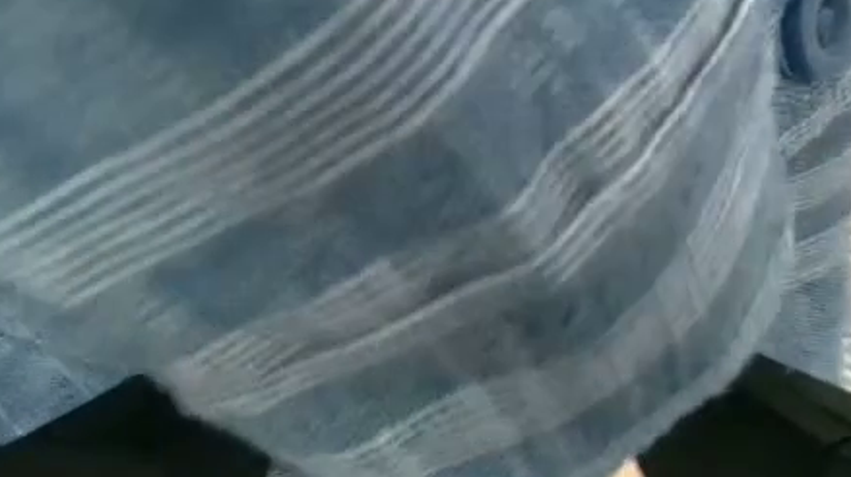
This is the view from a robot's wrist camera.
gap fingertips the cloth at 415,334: 5 cm
